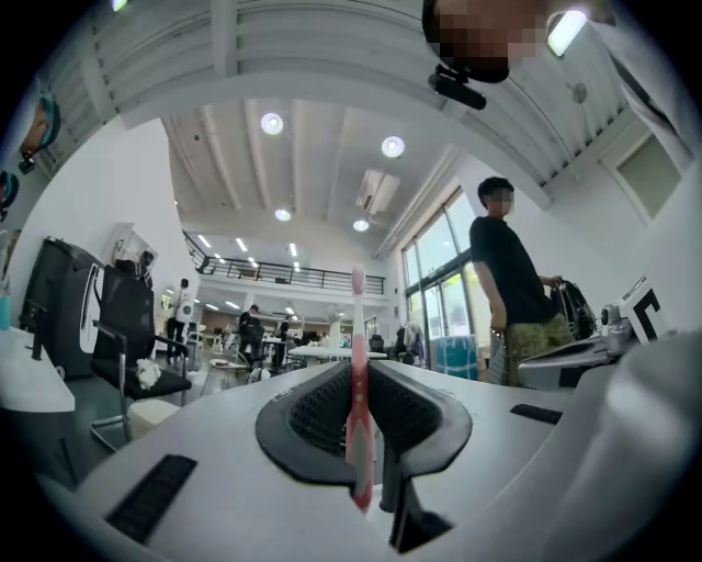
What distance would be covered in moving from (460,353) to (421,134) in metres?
4.897

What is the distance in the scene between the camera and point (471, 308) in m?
2.991

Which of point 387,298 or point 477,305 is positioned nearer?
point 477,305

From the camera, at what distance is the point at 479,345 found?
2.633m

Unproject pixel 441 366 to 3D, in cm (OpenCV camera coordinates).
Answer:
(123.5, 124.6, 207.5)

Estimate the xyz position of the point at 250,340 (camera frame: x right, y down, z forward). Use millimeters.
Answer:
(-1868, 1093, 2572)

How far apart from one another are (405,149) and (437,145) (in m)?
0.869

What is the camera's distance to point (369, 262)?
6.720 metres

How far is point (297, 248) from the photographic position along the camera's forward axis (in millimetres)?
6089

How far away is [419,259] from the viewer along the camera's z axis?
5110 mm

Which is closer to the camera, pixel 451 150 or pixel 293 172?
pixel 451 150

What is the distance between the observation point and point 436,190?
3.836 m

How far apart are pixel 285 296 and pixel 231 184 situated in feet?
15.197

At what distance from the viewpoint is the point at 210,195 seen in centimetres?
485.9

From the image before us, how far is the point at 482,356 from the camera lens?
6.891 ft

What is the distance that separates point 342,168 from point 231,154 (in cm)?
366.9

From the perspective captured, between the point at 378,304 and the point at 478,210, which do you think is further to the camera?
the point at 378,304
